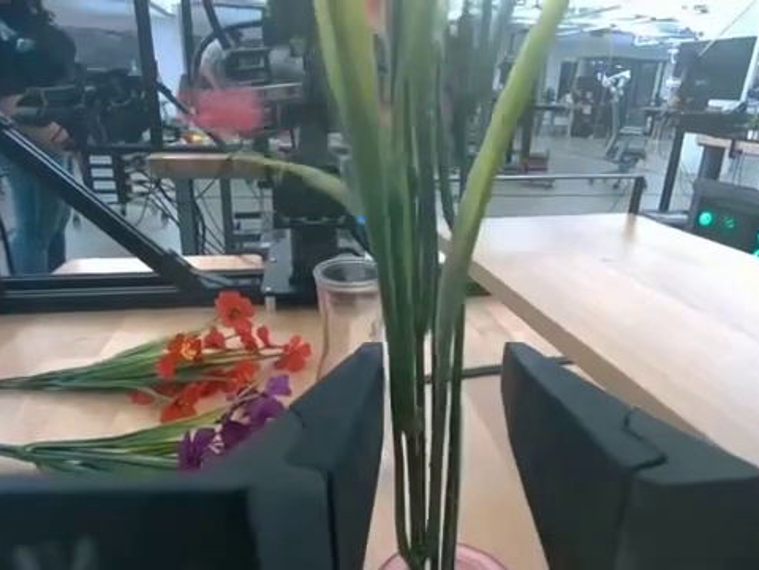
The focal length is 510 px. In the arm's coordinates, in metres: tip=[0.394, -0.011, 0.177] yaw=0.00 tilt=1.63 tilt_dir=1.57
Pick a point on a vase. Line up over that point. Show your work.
Vase: at (345, 274)
Spot straight below the gripper: (441, 523)
Gap right in the picture ≈ -0.045 m
Gap up in the picture ≈ 0.214 m
Picture right, in the arm's axes = (cos(yaw), sin(yaw)) = (cos(0.00), sin(0.00)) = (1.000, 0.000)
Picture up, in the arm's axes = (-sin(yaw), cos(yaw)) = (0.000, 1.000)
Move = gap right × picture right + gap up × picture up = -0.045 × (1.000, 0.000) + 0.214 × (0.000, 1.000) = (-0.045, 0.214) m
New position = tip + move = (0.394, -0.011) + (-0.045, 0.214) = (0.349, 0.203) m
Length of the move = √((-0.045)² + 0.214²) = 0.219 m
Lined up already (within 0.02 m)? 0.219 ≥ 0.02, so no
